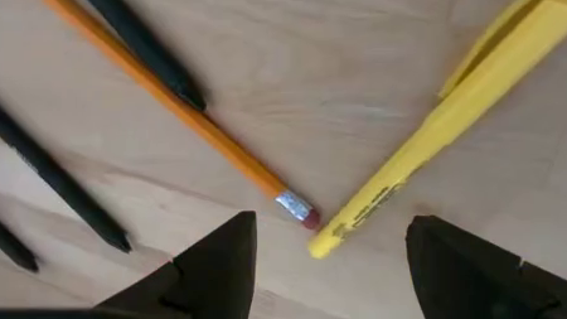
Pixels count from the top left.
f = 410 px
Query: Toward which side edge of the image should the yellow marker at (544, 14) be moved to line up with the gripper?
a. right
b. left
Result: b.
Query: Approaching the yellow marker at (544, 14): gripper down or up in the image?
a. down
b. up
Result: b.
